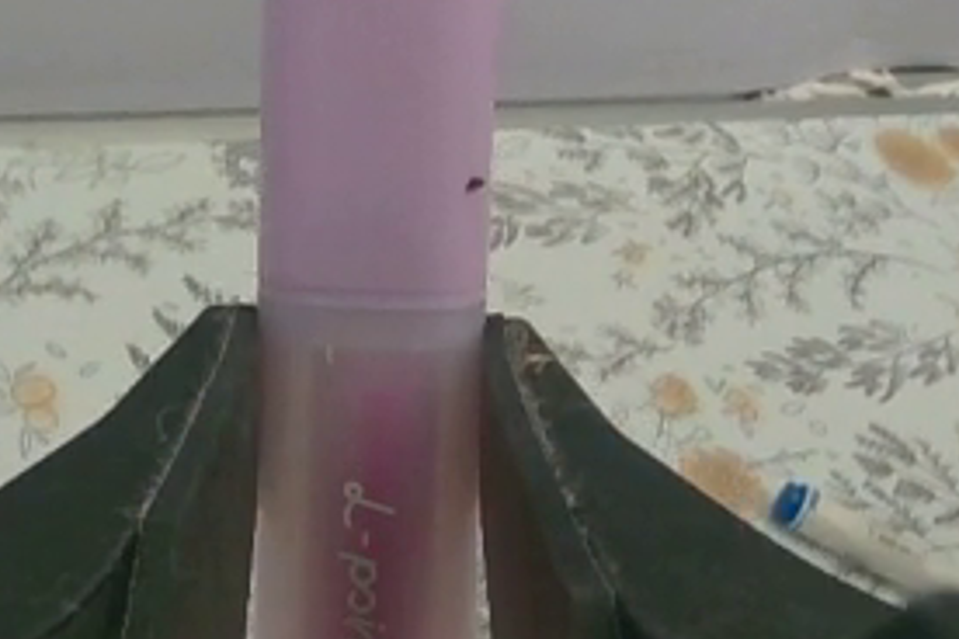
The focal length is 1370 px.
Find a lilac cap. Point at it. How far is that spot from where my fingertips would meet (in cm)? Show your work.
Where the fingertips would meet: at (366, 347), depth ≈ 14.9 cm
Lilac cap: at (380, 137), depth ≈ 13.7 cm
Forward = object depth - fingertip depth = 13.7 - 14.9 = -1.2 cm
Right of the fingertips ≈ 0.1 cm
Down from the fingertips ≈ -2.3 cm
Distance = √(forward² + right² + down²) = √((-1.2)² + 0.1² + (-2.3)²) = 2.6 cm
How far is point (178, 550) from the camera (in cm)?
8.5
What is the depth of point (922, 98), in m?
0.718
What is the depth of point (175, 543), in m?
0.085
